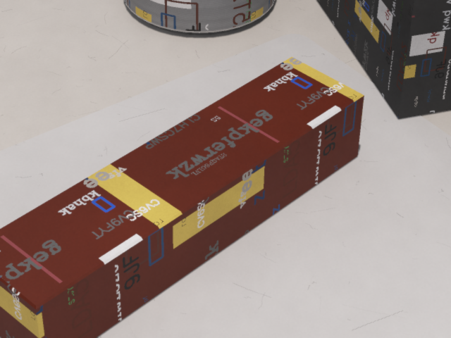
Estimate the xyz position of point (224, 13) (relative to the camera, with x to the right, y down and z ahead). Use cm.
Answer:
(-0.1, -8.1, 61.1)

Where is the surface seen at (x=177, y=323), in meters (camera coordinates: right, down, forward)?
(-0.019, 0.061, 0.460)

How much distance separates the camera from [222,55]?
60.6 centimetres

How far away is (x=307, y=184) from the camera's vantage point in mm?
519

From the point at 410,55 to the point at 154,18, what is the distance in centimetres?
14.7

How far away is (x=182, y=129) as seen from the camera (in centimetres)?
49.8

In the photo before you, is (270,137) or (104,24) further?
(104,24)

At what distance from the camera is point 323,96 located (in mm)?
518

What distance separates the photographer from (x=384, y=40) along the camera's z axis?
56.4 centimetres

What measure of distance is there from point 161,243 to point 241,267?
44mm

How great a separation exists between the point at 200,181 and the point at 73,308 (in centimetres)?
7.6

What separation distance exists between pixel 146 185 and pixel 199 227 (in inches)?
1.08

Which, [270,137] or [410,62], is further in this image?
[410,62]

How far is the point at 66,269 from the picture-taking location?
0.431 m

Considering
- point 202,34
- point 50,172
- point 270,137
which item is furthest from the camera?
point 202,34

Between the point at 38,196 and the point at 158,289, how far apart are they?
8.3cm

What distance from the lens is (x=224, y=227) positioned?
48.4cm

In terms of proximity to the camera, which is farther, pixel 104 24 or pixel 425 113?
pixel 104 24

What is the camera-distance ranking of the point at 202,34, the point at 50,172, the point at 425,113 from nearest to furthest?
the point at 50,172, the point at 425,113, the point at 202,34

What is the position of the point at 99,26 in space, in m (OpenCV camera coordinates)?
(-0.068, -0.076, 0.627)

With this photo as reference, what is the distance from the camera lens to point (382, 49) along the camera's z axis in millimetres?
568

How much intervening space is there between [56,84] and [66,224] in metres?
0.151

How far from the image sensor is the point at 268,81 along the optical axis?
52.6 centimetres
